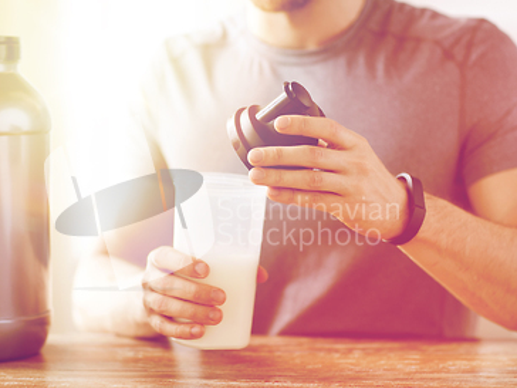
Question: Before I do anything, I need to know how wide the black wristband at (412, 209) is.
Answer: approx. 1.8 cm

Question: Looking at this photo, what's the depth of the black wristband at (412, 209)?
Answer: approx. 88.5 cm

